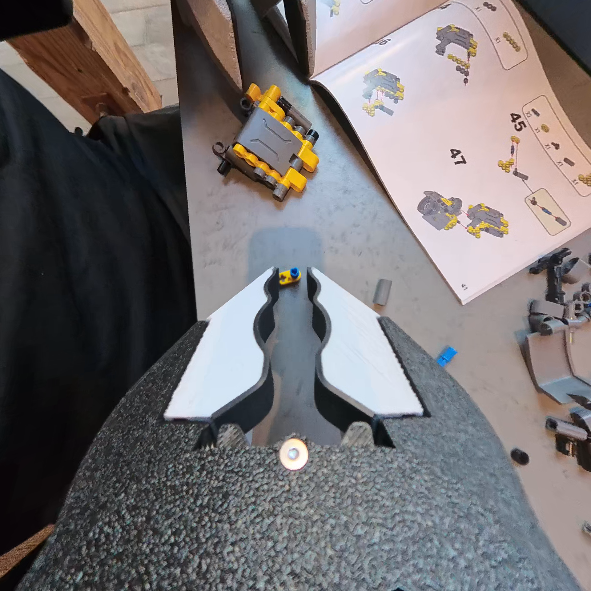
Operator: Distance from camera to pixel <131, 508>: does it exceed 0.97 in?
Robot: yes
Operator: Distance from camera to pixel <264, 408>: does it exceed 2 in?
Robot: yes
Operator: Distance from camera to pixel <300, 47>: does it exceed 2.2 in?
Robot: yes
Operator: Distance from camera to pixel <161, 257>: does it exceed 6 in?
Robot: yes
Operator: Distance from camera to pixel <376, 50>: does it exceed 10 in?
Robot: no
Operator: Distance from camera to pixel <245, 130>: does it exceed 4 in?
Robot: yes
